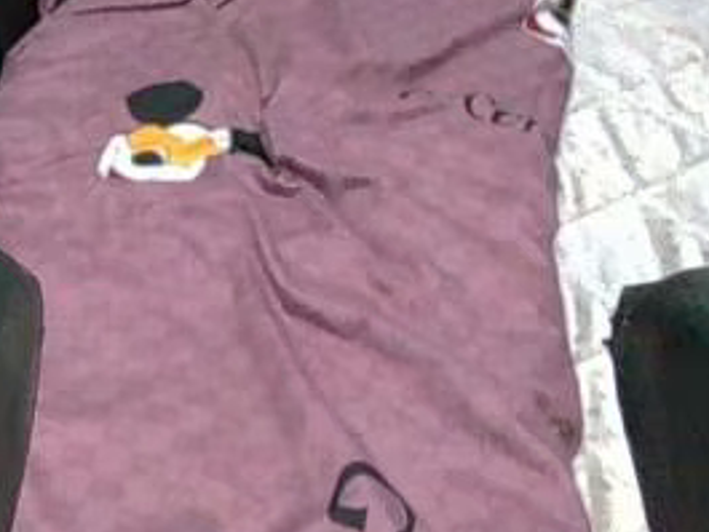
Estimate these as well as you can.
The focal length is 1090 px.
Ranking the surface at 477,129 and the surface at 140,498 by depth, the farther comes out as the surface at 477,129.
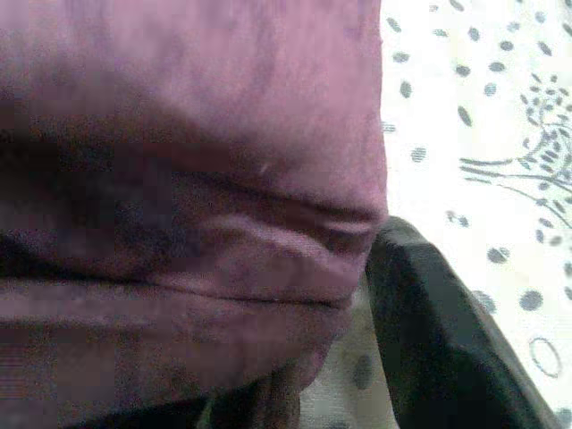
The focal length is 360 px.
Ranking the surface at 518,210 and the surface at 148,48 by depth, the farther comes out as the surface at 518,210.
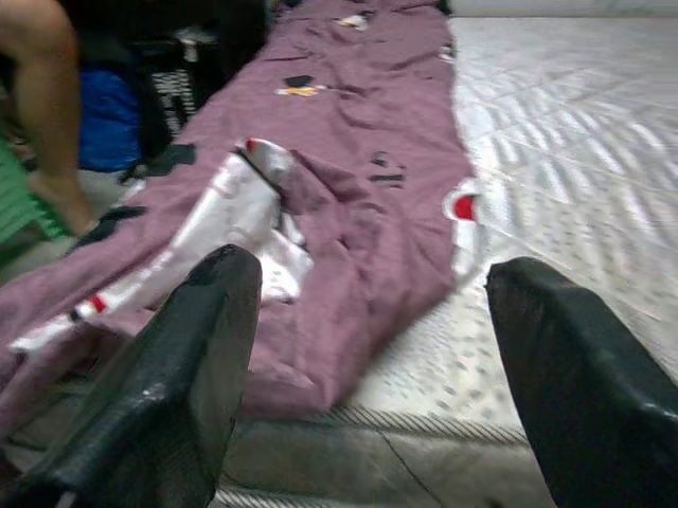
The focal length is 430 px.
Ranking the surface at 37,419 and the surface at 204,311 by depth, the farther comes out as the surface at 37,419.
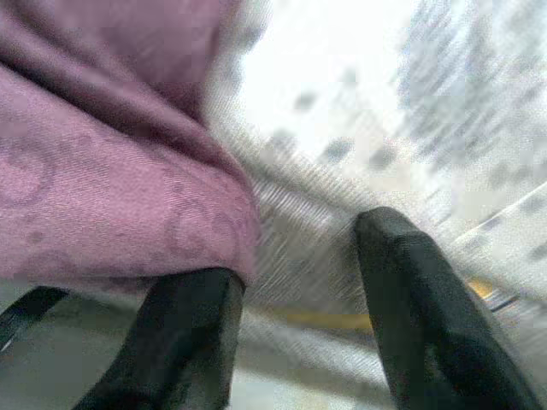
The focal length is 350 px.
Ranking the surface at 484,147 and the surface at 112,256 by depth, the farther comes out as the surface at 484,147.
